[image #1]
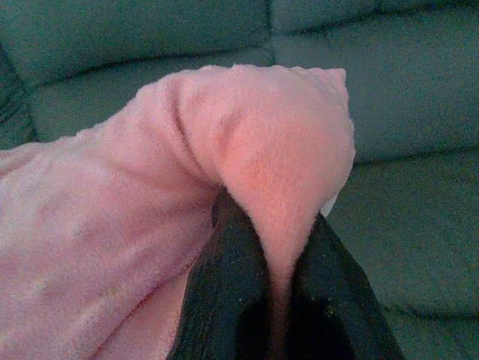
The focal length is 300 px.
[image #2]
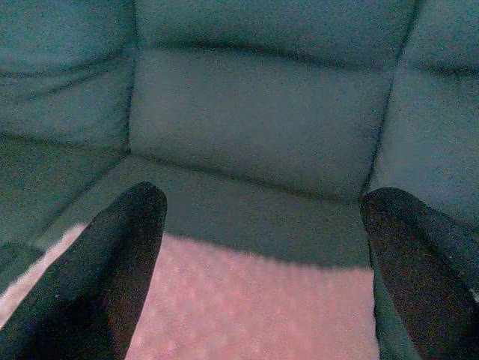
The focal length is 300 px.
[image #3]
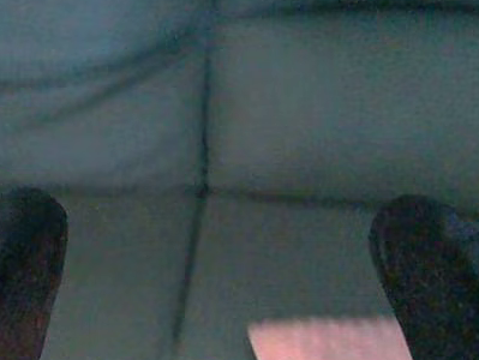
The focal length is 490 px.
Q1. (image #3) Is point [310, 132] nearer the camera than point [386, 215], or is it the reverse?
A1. Point [386, 215].

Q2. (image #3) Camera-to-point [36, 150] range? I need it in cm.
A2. 61.4 cm.

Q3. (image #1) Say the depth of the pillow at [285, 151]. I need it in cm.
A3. 6.8 cm.

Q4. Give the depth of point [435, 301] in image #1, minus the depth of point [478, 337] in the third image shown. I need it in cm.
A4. 31.3 cm.

